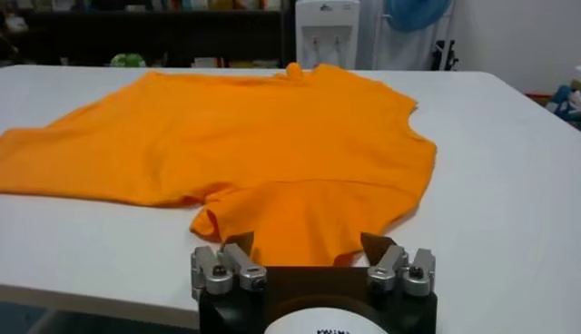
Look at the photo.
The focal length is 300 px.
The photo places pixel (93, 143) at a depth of 38.7 centimetres.
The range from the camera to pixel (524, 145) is 35.8 centimetres.
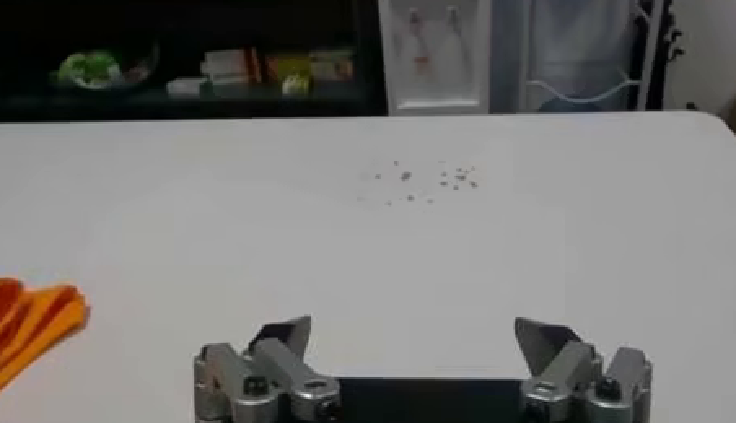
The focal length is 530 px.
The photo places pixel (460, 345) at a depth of 34.4 centimetres.
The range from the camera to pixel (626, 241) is 41.2 centimetres.
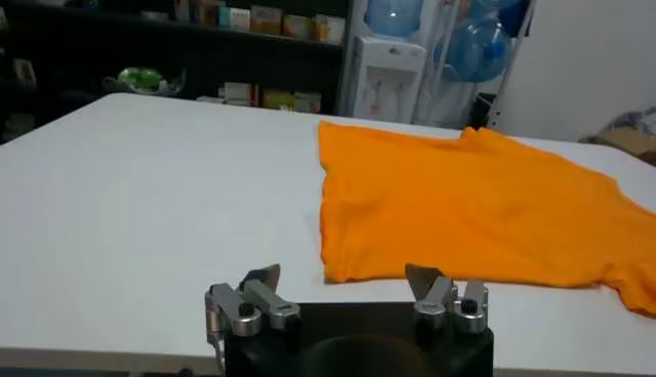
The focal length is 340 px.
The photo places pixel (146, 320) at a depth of 26.7 centimetres.
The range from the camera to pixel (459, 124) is 207.3 centimetres.
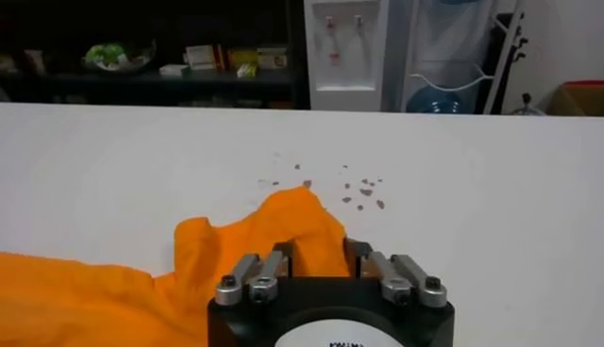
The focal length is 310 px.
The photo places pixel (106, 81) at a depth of 153.2 centimetres.
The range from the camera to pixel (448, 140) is 30.7 centimetres.
